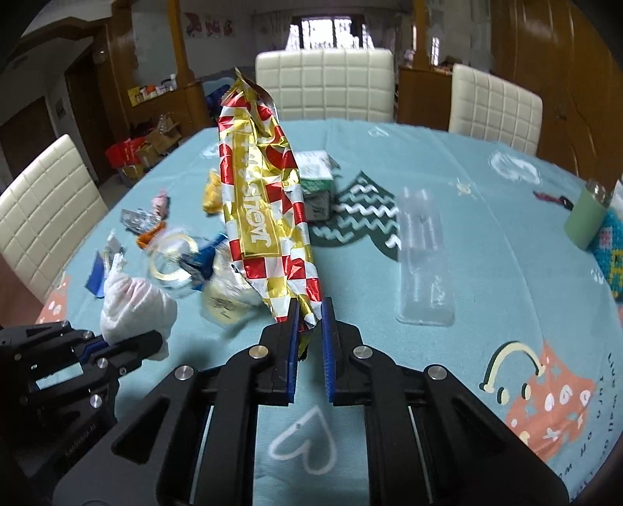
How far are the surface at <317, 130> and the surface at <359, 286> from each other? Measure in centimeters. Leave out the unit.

38.7

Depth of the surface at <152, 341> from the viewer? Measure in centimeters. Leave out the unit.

11.5

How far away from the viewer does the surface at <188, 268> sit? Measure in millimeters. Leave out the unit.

180

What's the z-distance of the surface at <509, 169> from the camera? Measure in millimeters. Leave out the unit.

351

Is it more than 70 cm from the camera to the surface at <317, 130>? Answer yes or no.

No

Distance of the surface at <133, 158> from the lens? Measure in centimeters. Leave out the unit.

176.6

